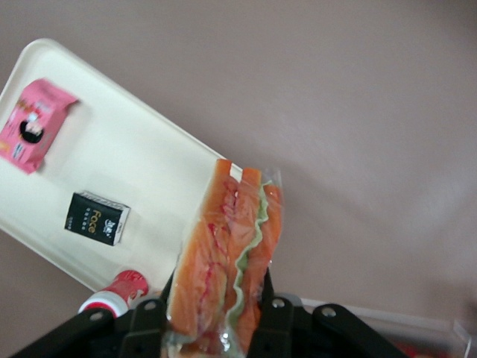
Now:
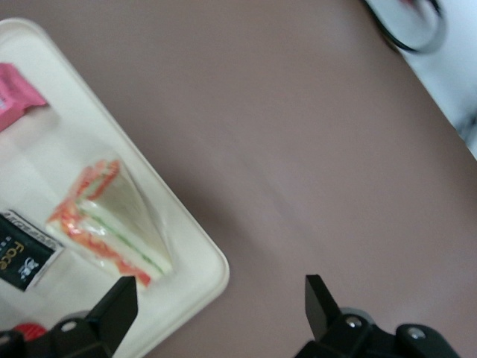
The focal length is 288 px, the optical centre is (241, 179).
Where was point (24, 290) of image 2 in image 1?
[112, 245]
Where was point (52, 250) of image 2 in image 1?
[120, 210]
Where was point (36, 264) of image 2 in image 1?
[113, 223]
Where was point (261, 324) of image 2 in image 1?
[308, 229]
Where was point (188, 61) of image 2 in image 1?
[172, 21]
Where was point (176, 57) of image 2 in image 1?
[161, 21]
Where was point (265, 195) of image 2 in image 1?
[277, 116]
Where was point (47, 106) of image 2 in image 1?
[79, 102]
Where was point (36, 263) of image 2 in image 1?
[113, 222]
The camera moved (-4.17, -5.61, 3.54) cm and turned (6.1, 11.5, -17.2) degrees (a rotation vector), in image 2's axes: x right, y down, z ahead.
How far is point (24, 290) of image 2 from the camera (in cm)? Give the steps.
Same point in image 1: (112, 245)
Lens distortion: small
Without the rotation = (112, 245) rotated by (-6.1, -11.5, 17.2) degrees = (9, 231)
Parallax in y = 231 − 290 = -59 px
Pixels from centre = 231 − 179 = 52 px
Depth = (focal length × move down − pixels from centre × move ahead) / parallax = (288 × (-5.61) − 52 × 3.54) / (-59) = (-1615.68 − 184.08) / (-59) = -1799.76 / (-59) = 30.5 cm
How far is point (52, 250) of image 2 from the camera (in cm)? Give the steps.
Same point in image 1: (120, 210)
Lens distortion: small
Without the rotation = (120, 210) rotated by (-6.1, -11.5, 17.2) degrees = (34, 195)
Parallax in y = 195 − 250 = -55 px
Pixels from centre = 195 − 179 = 16 px
Depth = (focal length × move down − pixels from centre × move ahead) / parallax = (288 × (-5.61) − 16 × 3.54) / (-55) = (-1615.68 − 56.64) / (-55) = -1672.32 / (-55) = 30.4 cm
